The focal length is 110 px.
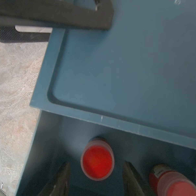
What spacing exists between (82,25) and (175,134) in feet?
0.304

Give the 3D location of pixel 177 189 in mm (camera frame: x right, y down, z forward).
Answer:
(73, 78, 98)

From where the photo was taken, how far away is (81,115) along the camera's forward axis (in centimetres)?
7.8

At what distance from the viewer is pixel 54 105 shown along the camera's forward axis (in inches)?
3.13

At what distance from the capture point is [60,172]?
0.075 metres

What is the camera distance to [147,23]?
9.2 cm

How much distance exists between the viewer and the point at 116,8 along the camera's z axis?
3.72 inches

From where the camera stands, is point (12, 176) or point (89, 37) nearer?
point (89, 37)

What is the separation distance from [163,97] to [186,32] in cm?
5.5

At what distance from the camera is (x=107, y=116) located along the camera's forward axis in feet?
0.258

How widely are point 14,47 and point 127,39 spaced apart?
39.3 cm

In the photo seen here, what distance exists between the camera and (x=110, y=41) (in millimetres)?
90

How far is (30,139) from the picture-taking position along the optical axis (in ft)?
0.968

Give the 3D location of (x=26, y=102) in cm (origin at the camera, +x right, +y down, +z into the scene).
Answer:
(-20.6, 1.3, 31.2)

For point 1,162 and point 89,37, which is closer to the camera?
point 89,37

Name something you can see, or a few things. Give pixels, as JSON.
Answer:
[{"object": "red paint can", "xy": [98, 159]}, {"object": "open drawer", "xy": [48, 153]}]

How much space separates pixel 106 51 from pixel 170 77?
0.054 m
